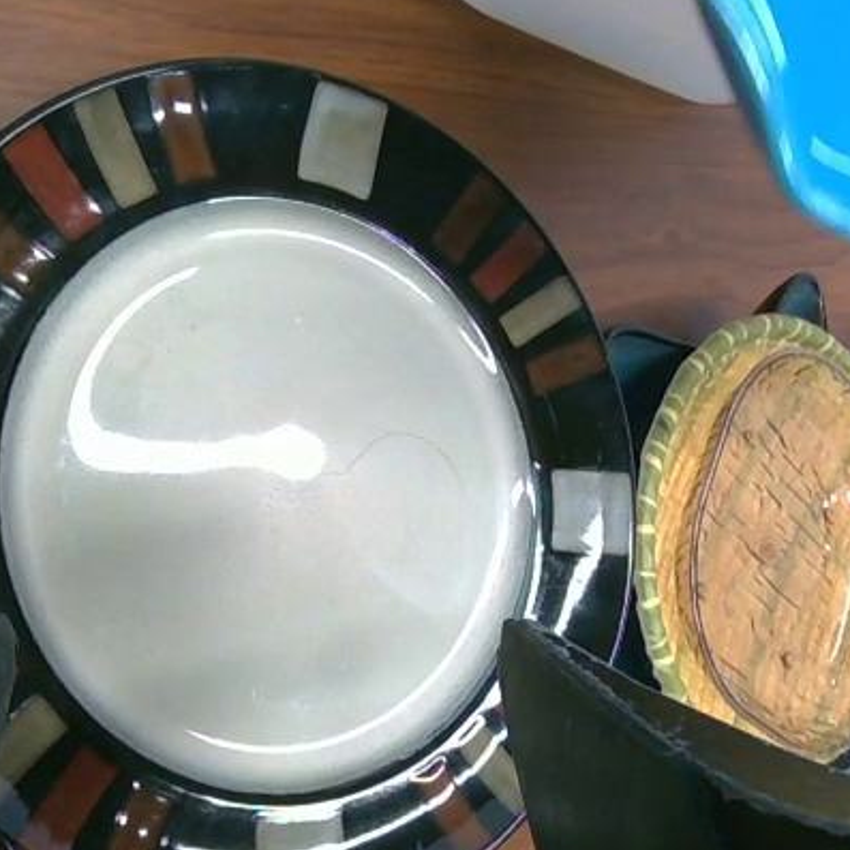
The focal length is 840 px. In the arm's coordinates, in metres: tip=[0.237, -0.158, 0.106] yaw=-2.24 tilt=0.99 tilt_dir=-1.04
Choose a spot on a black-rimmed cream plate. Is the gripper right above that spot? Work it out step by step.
Black-rimmed cream plate: at (236, 399)
Going straight down, the gripper lands at: (135, 608)
Offset right in the image ≈ 0.027 m
Offset up in the image ≈ 0.055 m
Image right, in the arm's axes = (cos(yaw), sin(yaw)) = (cos(-2.24), sin(-2.24)) = (-0.620, -0.784)
Image up, in the arm's axes = (-sin(yaw), cos(yaw)) = (0.784, -0.620)
Move = offset right * image right + offset up * image up = 0.027 * (-0.620, -0.784) + 0.055 * (0.784, -0.620) = (0.026, -0.055) m
New position = tip + move = (0.237, -0.158) + (0.026, -0.055) = (0.263, -0.213) m
Length of the move = sqrt(0.026^2 + (-0.055)^2) = 0.061 m
Lined up (within 0.02 m)? 0.061 >= 0.02, so no
